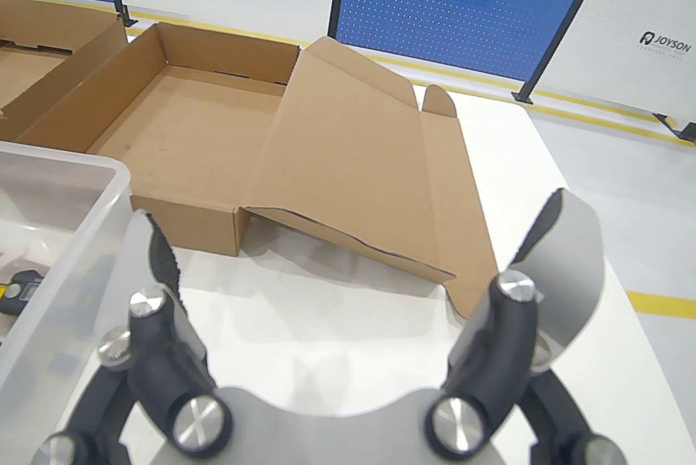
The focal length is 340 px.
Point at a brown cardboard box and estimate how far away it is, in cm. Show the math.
Pixel: (338, 155)
Edge pixels: (66, 96), (478, 197)
Size in the image = sqrt((478 - 66)**2 + (197 - 96)**2) = 424 px
Real size ~ 48.1 cm
Depth = focal length * real size / size in the image = 340 * 48.1 / 424 = 38.6 cm
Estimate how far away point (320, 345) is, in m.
0.276
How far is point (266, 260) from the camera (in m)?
0.321
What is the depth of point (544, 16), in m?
2.115
